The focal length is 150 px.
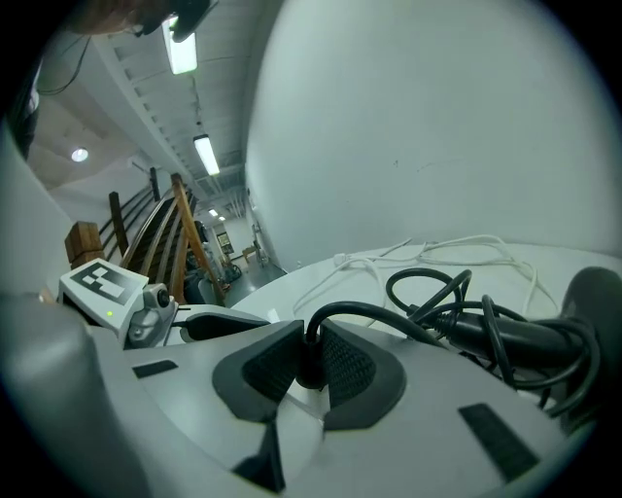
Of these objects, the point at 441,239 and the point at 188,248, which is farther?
the point at 188,248

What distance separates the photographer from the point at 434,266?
22.1cm

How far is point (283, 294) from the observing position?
326mm

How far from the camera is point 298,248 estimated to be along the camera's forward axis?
1373 mm

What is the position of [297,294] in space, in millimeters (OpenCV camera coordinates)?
(-31, 97, 304)

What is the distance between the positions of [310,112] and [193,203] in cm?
359.7

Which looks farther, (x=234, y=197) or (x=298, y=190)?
(x=234, y=197)

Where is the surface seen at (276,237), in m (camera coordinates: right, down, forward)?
(-0.523, -0.159, 2.091)

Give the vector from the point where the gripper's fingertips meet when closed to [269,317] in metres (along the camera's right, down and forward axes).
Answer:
(-0.073, 0.076, 0.149)

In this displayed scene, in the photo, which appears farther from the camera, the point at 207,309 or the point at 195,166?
the point at 195,166

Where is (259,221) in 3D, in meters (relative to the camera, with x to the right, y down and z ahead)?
(-1.161, -0.597, 3.052)

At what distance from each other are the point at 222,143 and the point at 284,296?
2.938 meters

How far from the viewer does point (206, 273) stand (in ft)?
6.225

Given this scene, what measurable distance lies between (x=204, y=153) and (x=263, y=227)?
159.8 centimetres

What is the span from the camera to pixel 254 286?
2683mm

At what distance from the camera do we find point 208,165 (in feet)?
6.399

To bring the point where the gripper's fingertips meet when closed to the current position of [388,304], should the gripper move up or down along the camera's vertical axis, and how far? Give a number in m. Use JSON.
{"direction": "down", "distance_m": 0.025}

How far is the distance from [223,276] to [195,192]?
7.056 feet

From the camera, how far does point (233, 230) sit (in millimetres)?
3677

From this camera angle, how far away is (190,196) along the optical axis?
2.647 metres

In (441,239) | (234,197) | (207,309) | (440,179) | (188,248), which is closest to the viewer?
(207,309)

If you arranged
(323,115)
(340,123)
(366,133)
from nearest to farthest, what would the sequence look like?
(366,133)
(340,123)
(323,115)

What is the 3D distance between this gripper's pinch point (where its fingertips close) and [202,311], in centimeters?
12.5

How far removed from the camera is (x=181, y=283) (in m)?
1.363

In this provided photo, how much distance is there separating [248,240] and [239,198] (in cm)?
115.5

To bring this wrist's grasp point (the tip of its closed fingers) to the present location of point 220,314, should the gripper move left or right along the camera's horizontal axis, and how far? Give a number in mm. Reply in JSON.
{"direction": "left", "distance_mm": 101}

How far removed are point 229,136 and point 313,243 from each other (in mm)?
2422
